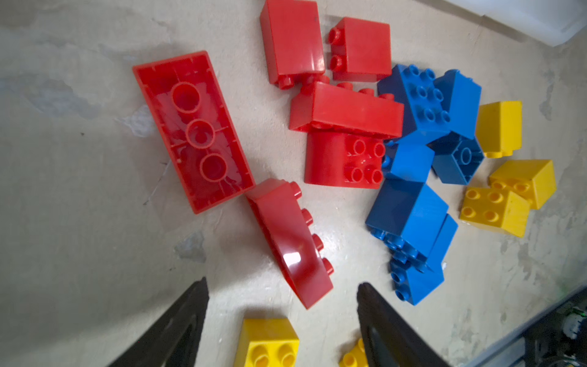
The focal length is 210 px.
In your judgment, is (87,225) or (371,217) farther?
(371,217)

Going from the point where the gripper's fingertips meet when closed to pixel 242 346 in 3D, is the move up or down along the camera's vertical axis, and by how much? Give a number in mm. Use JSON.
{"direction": "down", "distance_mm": 43}

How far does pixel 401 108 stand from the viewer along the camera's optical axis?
127mm

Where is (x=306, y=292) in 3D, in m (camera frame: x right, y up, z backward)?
(0.012, -0.057, -0.110)

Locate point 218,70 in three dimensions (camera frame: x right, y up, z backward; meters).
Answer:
(-0.038, 0.058, -0.119)

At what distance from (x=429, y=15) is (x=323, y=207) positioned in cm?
18.0

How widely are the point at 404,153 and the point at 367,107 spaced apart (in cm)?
5.7

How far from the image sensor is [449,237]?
0.15 meters

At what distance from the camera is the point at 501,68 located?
0.708 ft

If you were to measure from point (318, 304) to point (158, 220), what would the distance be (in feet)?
0.39

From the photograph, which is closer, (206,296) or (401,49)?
(206,296)

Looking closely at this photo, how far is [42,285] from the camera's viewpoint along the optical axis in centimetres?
9.6

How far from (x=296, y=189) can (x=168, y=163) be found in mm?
71

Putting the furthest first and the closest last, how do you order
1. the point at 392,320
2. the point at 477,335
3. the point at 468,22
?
the point at 477,335 > the point at 468,22 > the point at 392,320

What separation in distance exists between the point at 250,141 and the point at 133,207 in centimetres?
7.1

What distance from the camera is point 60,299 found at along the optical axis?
0.323ft

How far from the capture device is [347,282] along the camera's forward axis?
6.23 inches

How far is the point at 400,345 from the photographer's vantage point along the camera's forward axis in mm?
62

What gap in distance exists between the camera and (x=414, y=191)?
14.1 cm

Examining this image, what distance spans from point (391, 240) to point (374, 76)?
107mm

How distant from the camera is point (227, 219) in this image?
12.4cm

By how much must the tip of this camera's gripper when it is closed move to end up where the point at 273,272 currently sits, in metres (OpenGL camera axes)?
(-0.006, -0.007, -0.042)

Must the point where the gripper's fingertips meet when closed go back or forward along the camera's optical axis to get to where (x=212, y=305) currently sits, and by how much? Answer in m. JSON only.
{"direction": "forward", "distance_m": 0.030}

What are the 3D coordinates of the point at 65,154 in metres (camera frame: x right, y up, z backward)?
(-0.103, 0.010, -0.097)

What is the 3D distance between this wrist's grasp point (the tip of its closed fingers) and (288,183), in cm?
4.9

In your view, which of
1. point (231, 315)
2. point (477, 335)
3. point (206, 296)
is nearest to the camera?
point (206, 296)
